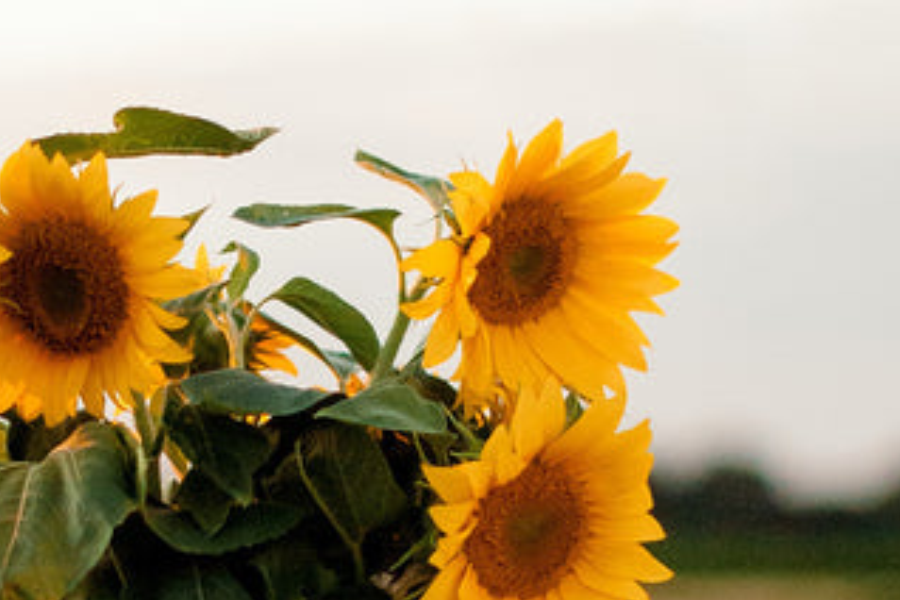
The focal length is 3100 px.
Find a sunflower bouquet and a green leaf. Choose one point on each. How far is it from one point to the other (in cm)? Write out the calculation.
Sunflower bouquet: pixel (213, 431), depth ~ 132.3 cm
Green leaf: pixel (157, 137), depth ~ 140.5 cm
Offset in the image plane ~ 13.8 cm
Depth offset = 140.5 - 132.3 = 8.2 cm
Total distance = sqrt(offset in the image plane**2 + depth offset**2) = sqrt(13.8**2 + 8.2**2) = 16.1 cm
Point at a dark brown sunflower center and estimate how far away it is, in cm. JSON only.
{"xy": [527, 533], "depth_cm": 134.4}
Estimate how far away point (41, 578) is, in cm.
128.1
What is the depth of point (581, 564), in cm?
135.9
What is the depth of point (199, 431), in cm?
132.1
